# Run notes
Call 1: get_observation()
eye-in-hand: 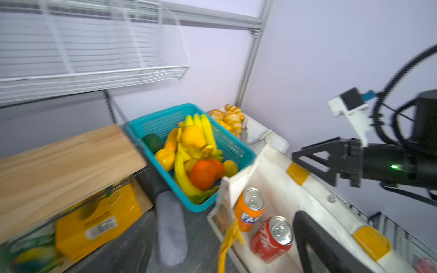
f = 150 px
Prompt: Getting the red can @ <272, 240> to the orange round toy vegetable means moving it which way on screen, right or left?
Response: Left

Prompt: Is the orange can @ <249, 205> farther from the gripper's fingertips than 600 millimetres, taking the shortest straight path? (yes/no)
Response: No

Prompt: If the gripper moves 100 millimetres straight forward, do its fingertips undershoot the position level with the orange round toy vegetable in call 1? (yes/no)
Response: Yes

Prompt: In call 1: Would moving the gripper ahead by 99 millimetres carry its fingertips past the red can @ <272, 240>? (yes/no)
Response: No

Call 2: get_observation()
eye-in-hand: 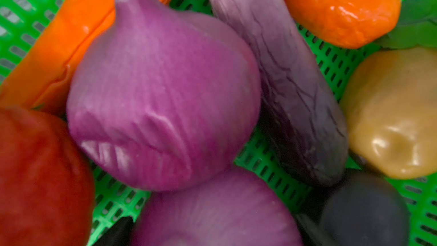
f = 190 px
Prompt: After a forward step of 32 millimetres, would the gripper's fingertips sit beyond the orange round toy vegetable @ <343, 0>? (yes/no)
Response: No

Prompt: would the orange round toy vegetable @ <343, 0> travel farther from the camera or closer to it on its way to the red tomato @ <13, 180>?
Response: Closer

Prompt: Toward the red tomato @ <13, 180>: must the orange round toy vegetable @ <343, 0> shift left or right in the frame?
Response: Left

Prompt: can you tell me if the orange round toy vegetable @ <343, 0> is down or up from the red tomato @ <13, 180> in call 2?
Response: Up

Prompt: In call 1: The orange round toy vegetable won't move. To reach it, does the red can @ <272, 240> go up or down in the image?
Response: Up

